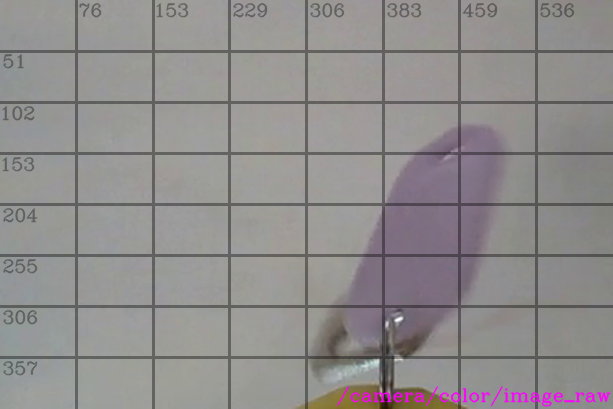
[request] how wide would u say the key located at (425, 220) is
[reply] 0.030 m
